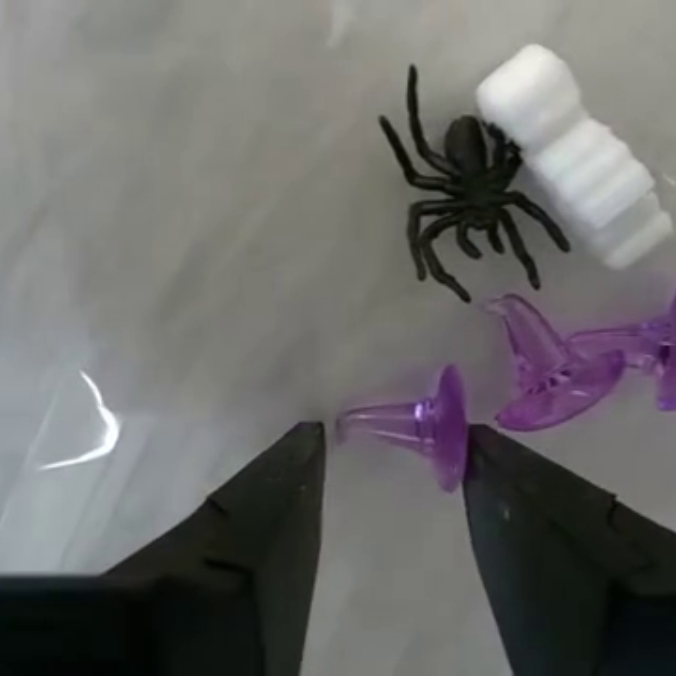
the black plastic spider seen at column 476, row 181 L-R distance from jaws: right: 1.0 centimetres
end effector line-up move for the tiny purple plastic cone trinket seen at column 663, row 346: right: 4.5 centimetres and up: 2.0 centimetres
vertical gripper jog to the black plastic spider seen at column 476, row 181 in wrist frame: up: 4.7 centimetres
